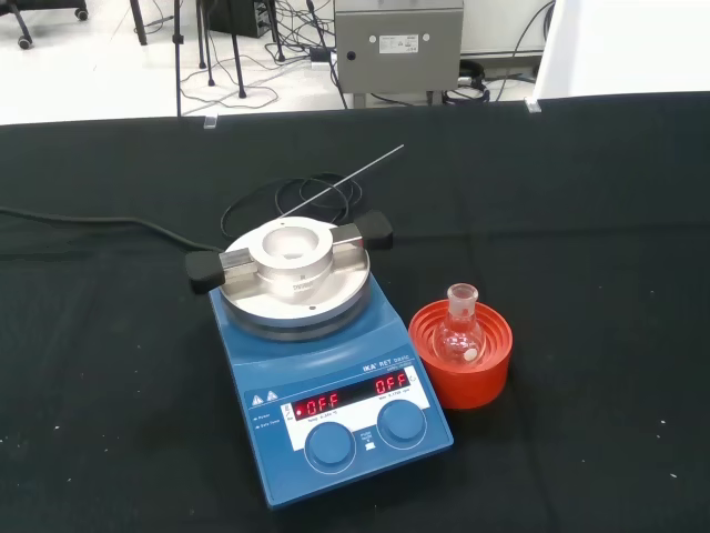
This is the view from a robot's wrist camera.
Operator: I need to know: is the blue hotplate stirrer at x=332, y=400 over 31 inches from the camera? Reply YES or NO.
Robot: NO
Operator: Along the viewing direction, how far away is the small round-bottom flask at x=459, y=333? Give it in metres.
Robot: Estimated at 0.607 metres.
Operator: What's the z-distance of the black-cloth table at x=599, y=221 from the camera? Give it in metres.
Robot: Somewhere near 0.826 metres.
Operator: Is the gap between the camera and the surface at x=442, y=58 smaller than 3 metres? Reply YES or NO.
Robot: YES
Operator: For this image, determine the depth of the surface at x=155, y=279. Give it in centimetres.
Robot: Looks like 76.1 centimetres.
